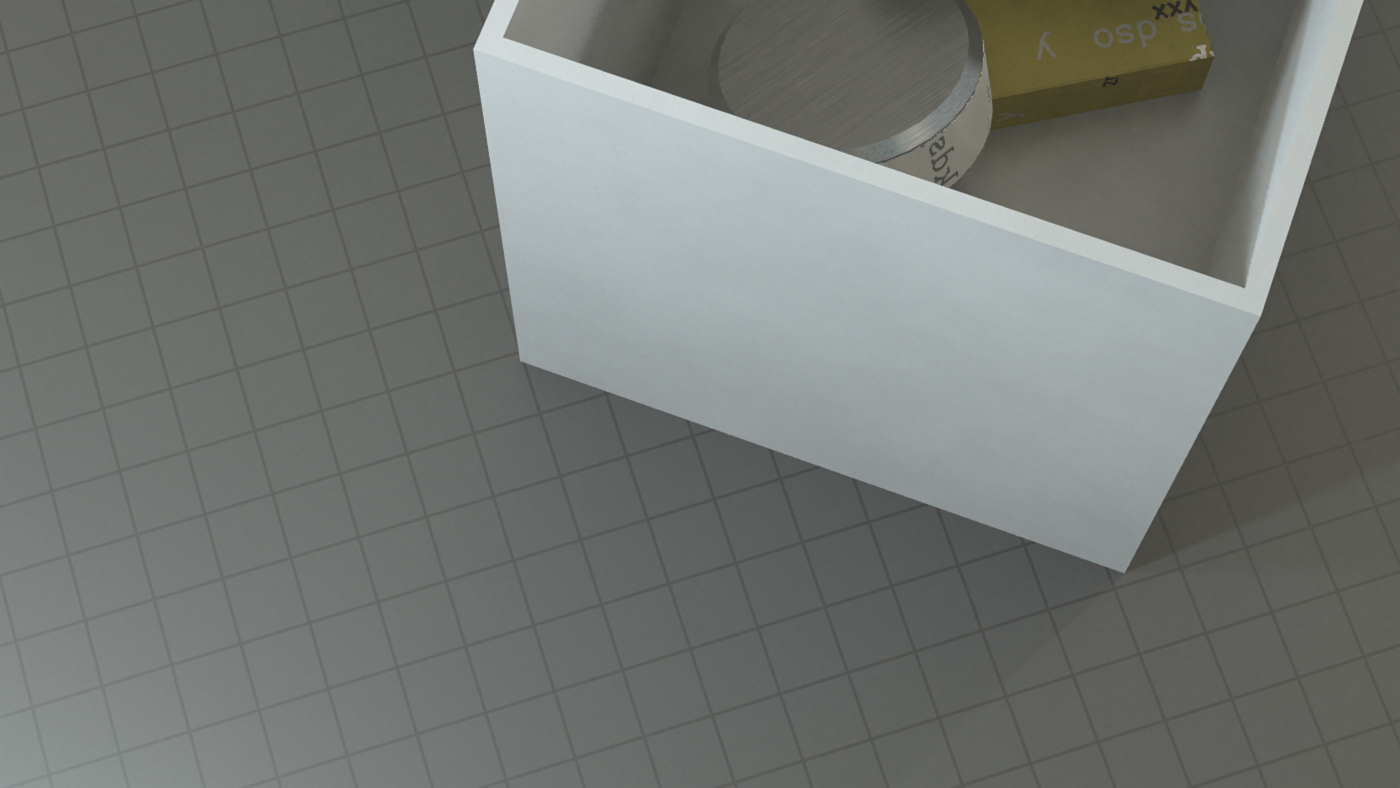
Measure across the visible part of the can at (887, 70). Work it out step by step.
Real size ~ 8.5 cm
Opposite edges: (732, 18), (991, 106)
Apparent size = sqrt((991 - 732)**2 + (106 - 18)**2) = 274 px
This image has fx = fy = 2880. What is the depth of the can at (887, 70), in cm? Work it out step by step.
Distance from the camera = focal length * real size / apparent size = 2880 * 8.5 / 274 = 89.3 cm
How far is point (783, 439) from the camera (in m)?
0.886
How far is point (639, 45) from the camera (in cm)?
89.1
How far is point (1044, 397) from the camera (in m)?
0.776
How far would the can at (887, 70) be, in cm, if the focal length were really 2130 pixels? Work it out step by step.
Distance from the camera = focal length * real size / apparent size = 2130 * 8.5 / 274 = 66.1 cm
